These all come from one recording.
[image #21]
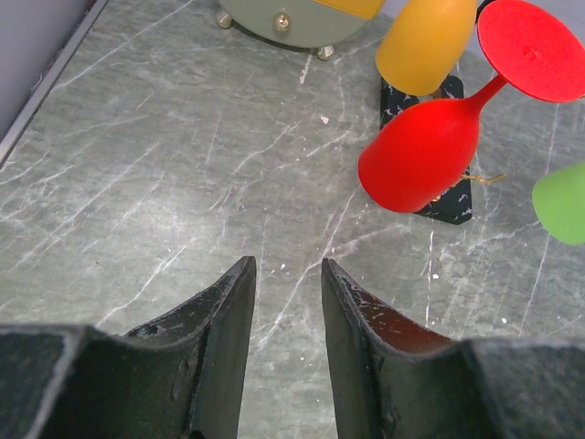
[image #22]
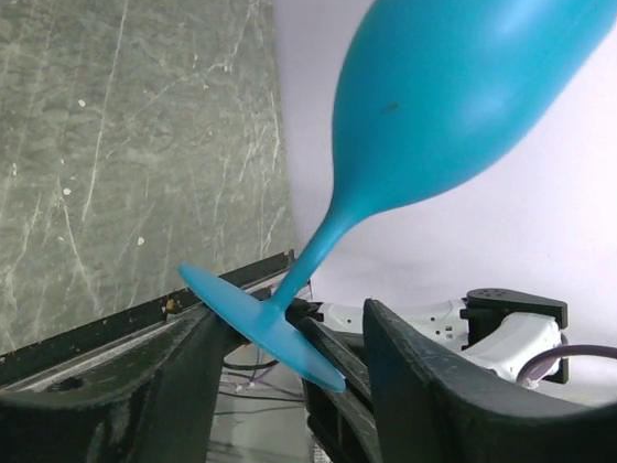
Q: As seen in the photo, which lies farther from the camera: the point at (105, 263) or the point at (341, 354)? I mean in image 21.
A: The point at (105, 263)
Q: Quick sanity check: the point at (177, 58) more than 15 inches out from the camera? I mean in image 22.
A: Yes
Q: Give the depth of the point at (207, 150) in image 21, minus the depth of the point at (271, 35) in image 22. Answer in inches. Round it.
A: -16 inches
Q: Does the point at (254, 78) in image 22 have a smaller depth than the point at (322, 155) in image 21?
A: No
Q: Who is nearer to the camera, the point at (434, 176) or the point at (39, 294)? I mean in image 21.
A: The point at (434, 176)
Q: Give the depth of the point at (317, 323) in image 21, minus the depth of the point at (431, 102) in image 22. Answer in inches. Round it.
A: 10 inches
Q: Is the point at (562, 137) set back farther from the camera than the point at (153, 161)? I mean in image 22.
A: Yes
